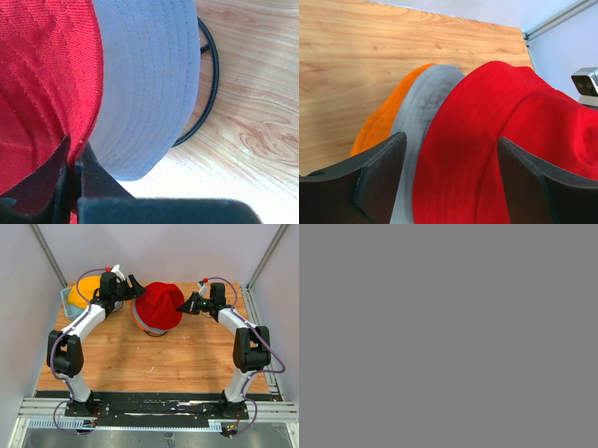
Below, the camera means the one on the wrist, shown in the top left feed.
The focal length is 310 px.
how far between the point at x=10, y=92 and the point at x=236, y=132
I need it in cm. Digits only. 18.3
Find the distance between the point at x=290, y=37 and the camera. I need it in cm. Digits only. 23.8
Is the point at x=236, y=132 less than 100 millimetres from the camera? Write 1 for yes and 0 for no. 0
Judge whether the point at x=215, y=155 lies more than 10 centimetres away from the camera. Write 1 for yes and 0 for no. 1
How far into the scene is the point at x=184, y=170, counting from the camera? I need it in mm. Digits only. 295
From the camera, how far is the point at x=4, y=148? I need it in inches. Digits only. 6.2
